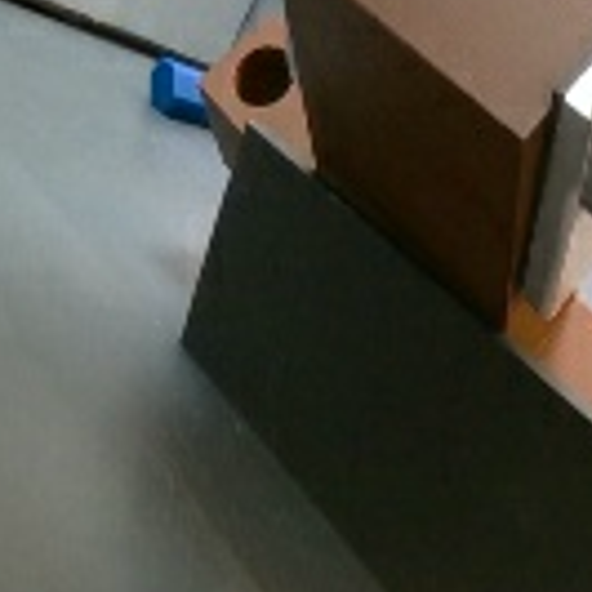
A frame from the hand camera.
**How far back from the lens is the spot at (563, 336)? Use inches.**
6.5 inches.

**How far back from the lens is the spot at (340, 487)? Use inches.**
6.2 inches.

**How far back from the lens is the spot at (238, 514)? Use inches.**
5.8 inches.

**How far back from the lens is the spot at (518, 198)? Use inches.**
4.3 inches.

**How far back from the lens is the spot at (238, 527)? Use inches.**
5.7 inches.

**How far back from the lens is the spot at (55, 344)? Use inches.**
6.6 inches.

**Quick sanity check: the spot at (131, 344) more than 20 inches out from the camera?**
No.

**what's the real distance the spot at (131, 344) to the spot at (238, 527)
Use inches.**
2.2 inches.

